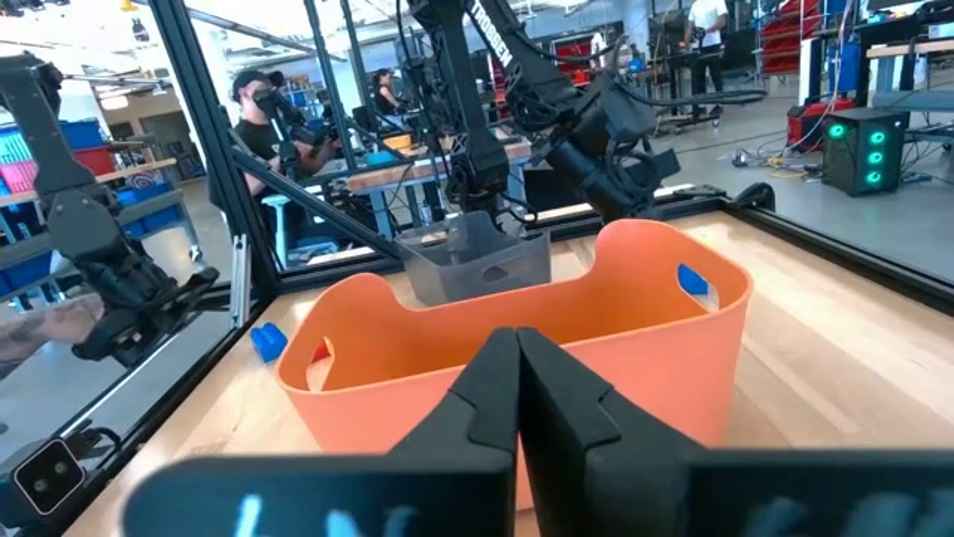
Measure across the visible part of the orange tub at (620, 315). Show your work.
Actual span ≈ 25.9 cm
Opposite edges: (292, 341), (742, 331)
Span in pixels = √((742 − 292)² + (341 − 331)²) = 450 px
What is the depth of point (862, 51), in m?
3.454
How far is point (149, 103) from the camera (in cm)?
451.8
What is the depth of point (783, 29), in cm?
494.0
